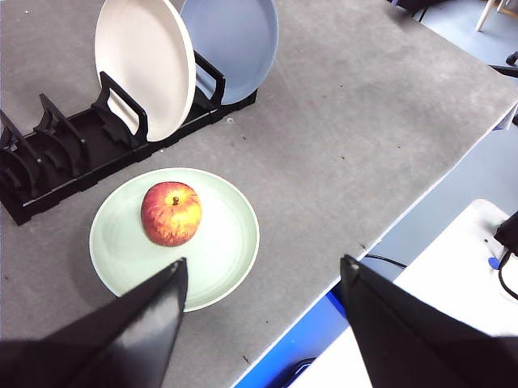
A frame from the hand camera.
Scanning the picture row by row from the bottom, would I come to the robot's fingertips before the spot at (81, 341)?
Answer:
no
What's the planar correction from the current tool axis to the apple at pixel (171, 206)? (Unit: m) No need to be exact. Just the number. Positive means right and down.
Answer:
(-0.11, 0.09)
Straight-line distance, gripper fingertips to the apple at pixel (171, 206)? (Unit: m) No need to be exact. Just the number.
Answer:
0.31
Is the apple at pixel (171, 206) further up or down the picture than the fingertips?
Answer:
up
